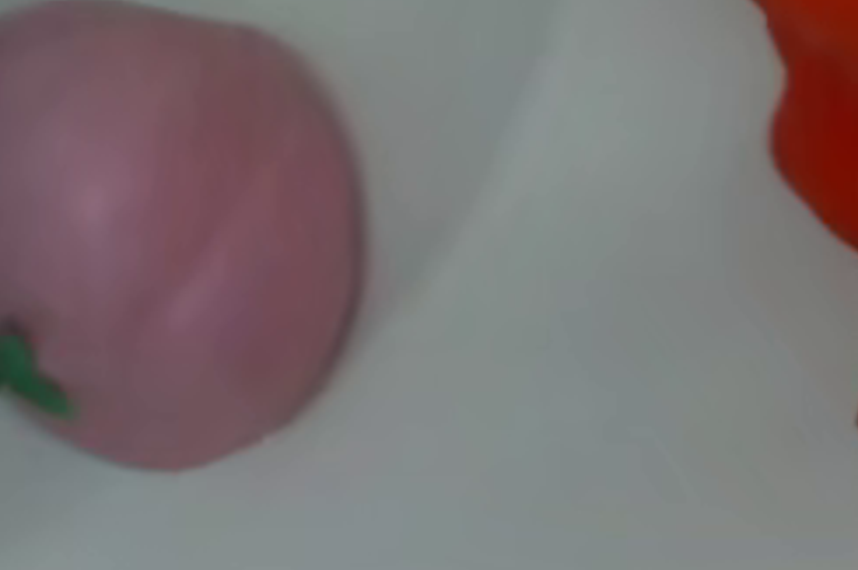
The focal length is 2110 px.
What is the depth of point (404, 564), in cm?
26.2
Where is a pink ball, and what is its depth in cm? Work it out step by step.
Position in the image: (120, 183)
Edges: (78, 447), (166, 11)
Size in pixels = √((166 − 78)² + (447 − 11)²) = 445 px
Physical size ≈ 5.7 cm
Depth = focal length × physical size / size in pixels = 2110 × 5.7 / 445 = 27.0 cm
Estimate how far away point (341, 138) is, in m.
0.279
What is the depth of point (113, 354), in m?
0.261
